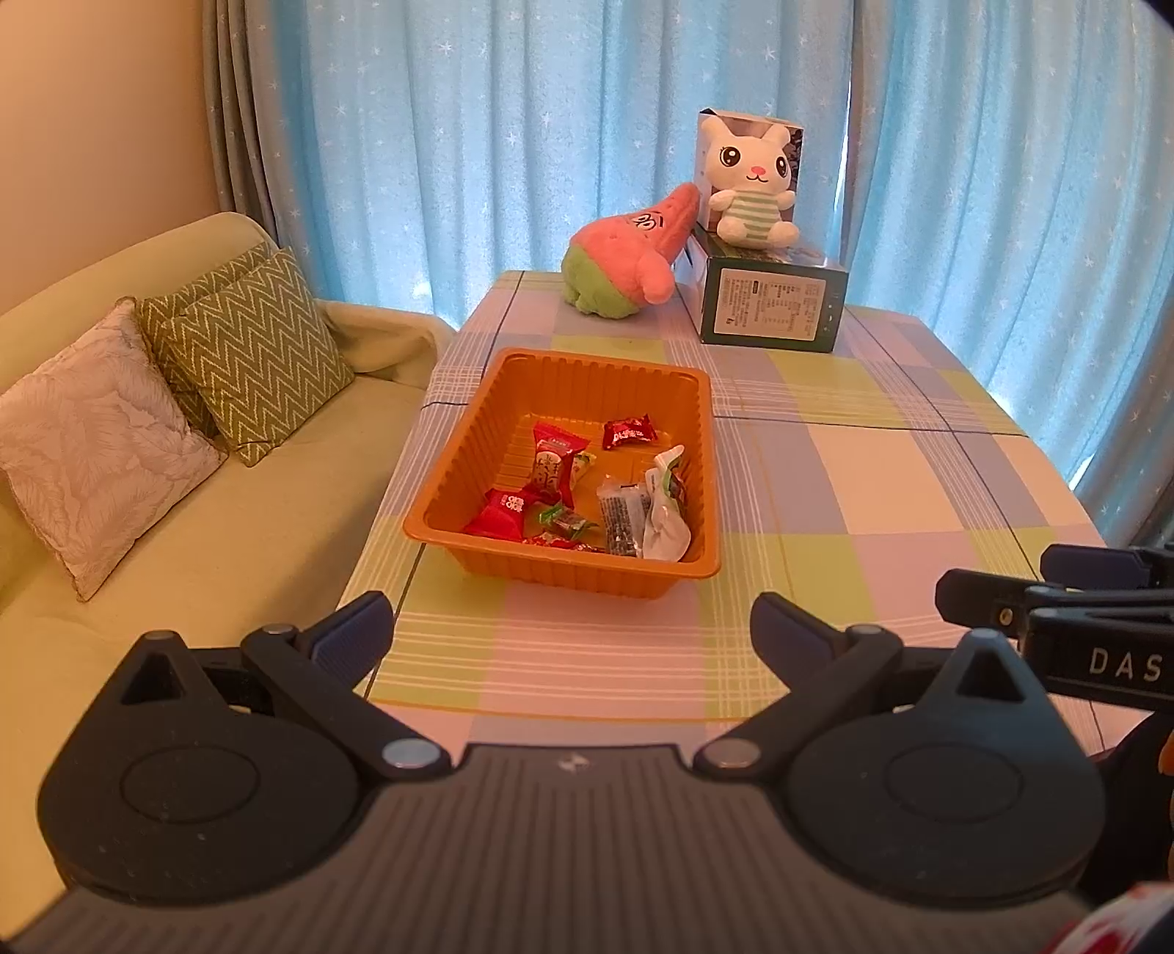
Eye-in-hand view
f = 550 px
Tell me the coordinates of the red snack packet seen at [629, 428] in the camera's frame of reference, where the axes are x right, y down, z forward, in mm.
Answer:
(56, -35, 545)
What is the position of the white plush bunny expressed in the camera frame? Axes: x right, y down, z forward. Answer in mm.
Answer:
(228, -382, 616)
